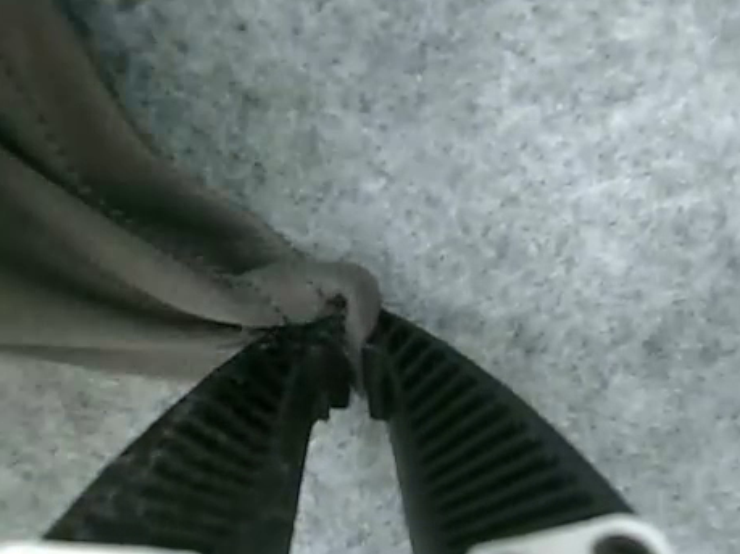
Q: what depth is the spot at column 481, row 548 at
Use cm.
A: 8 cm from the camera.
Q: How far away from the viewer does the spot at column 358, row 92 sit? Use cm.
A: 11 cm or so.
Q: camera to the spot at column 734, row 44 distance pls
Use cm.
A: Estimated at 10 cm.
